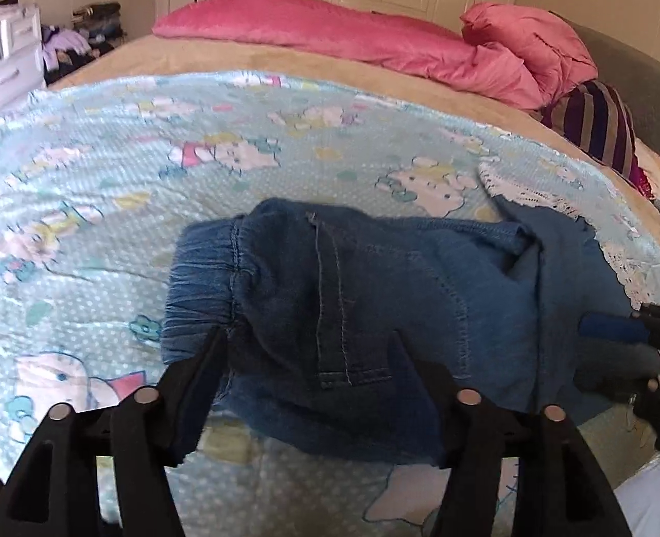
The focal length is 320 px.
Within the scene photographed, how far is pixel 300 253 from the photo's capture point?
0.552 ft

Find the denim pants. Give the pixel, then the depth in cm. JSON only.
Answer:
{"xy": [362, 286], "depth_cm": 17.8}

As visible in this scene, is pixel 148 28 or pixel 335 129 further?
pixel 148 28

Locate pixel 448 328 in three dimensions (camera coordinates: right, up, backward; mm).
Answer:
(75, -38, -189)

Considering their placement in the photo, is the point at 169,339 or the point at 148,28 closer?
the point at 169,339

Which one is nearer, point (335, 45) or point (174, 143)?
point (174, 143)

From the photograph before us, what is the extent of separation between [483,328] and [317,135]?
29.1 centimetres

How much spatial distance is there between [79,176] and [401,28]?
3.186 feet

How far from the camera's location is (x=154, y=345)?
0.517ft

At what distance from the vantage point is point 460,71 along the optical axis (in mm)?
702

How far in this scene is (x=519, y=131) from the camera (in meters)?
0.600

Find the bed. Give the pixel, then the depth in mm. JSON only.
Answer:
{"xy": [54, 184], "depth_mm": 232}

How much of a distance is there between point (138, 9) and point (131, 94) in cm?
284.8

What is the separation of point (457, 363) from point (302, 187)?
20.3cm

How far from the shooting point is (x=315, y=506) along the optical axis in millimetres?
121

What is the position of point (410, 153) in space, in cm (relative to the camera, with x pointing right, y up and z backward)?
(10.3, 14.3, -37.2)

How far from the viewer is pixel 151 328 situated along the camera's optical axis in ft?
0.536

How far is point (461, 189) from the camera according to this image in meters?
0.334

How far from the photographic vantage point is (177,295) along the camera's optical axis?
0.137 metres
